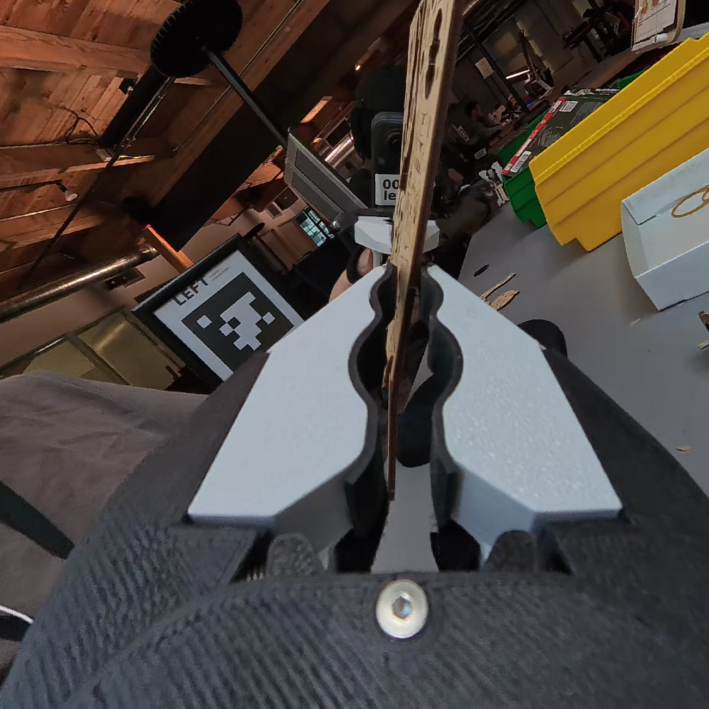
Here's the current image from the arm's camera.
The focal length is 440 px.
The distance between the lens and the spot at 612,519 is 6.2 centimetres.
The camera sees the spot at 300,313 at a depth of 95.2 centimetres.
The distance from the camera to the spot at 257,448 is 7.9 centimetres.
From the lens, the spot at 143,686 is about 5.2 centimetres away.
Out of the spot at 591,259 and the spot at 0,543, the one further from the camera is the spot at 591,259.
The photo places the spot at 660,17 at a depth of 81.9 centimetres.
